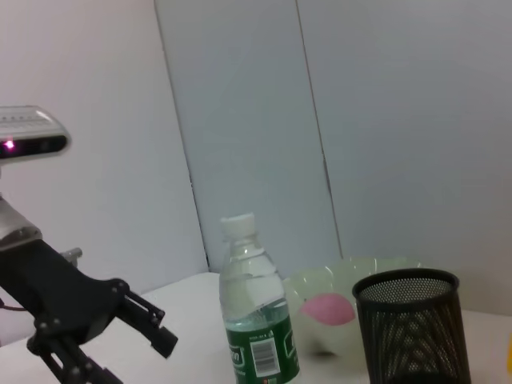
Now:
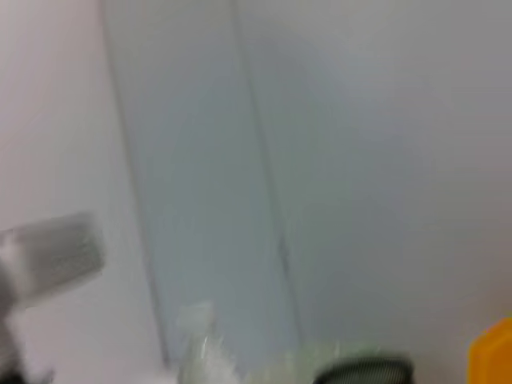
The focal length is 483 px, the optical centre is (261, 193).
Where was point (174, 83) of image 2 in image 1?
out of view
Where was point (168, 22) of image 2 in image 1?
out of view
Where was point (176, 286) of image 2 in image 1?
[218, 199]
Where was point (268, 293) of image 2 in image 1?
[309, 207]
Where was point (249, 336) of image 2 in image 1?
[288, 248]
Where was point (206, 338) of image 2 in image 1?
[248, 242]
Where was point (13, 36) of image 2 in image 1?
out of view
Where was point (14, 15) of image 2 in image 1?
out of view
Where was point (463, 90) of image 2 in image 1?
out of view
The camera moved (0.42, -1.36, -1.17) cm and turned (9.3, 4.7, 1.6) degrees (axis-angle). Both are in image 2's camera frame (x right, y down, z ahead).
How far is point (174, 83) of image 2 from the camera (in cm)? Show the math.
Match in image 1: out of view, so can't triangulate
Estimated depth: about 86.6 cm
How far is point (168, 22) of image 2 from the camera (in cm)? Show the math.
Match in image 1: out of view, so can't triangulate
Estimated depth: about 85.7 cm
